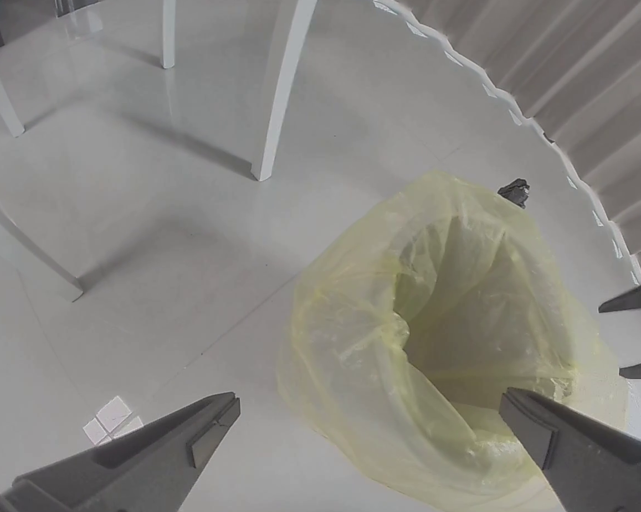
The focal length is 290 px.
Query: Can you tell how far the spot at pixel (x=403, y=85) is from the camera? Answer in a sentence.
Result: It's roughly 749 mm from the lens.
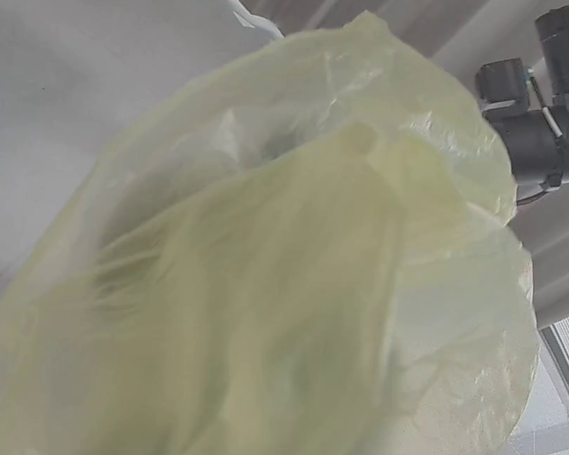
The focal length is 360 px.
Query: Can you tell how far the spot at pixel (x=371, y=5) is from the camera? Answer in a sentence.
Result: It's roughly 1113 mm from the lens.
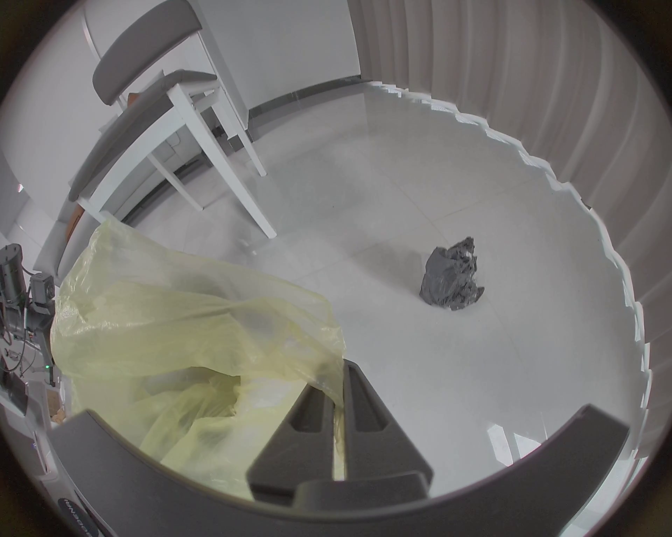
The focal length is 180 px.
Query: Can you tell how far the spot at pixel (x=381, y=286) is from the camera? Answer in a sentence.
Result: It's roughly 376 mm from the lens.
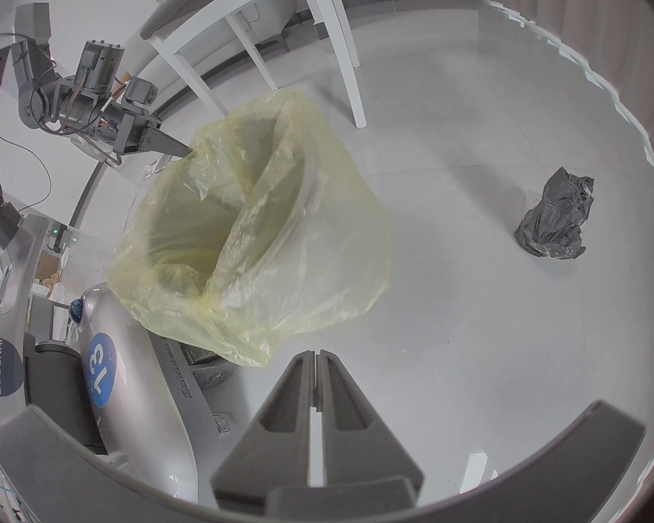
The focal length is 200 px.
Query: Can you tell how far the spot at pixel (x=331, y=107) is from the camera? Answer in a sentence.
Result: It's roughly 513 mm from the lens.
